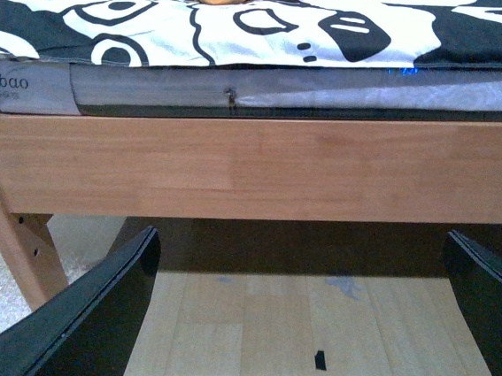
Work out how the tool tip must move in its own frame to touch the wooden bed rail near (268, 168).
left: 0.7 centimeters, then down: 15.8 centimeters, then forward: 31.8 centimeters
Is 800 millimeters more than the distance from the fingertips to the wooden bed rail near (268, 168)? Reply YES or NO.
YES
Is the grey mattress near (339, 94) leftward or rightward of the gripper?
right
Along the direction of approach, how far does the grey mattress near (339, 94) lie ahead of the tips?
about 31.9 centimeters
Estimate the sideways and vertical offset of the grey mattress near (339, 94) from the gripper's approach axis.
right: 7.4 centimeters, then down: 6.0 centimeters
